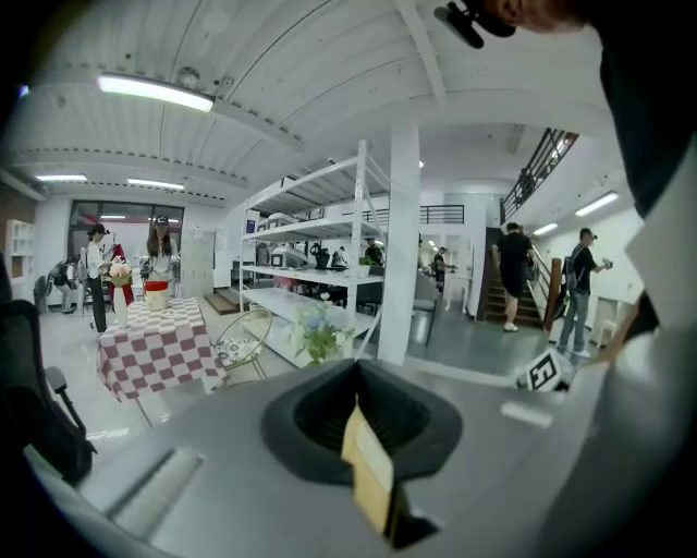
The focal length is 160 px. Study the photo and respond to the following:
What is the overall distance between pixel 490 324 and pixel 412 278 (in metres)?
2.163

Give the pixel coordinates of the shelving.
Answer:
[314, 274]

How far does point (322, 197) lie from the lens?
174.2cm

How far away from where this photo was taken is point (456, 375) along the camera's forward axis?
3.972 feet

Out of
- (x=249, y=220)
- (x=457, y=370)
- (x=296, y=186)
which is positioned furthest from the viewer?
(x=249, y=220)

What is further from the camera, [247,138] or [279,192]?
[247,138]

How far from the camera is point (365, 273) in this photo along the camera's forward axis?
1.357m

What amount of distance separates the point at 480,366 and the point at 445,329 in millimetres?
941

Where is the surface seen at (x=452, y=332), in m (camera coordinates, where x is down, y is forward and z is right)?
(0.754, 2.008, 1.385)

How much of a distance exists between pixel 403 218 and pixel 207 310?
414.7cm

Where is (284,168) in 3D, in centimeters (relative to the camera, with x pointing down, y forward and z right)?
(-189.1, 239.1, -115.7)

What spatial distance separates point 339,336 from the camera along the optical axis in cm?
41.0

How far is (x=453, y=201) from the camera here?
622.7cm

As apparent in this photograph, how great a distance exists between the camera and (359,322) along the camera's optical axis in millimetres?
1477

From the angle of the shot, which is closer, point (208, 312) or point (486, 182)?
point (208, 312)

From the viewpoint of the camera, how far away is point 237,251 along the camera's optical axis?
4.410 meters

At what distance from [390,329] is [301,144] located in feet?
8.927

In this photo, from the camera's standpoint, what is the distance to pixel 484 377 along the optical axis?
1081 mm
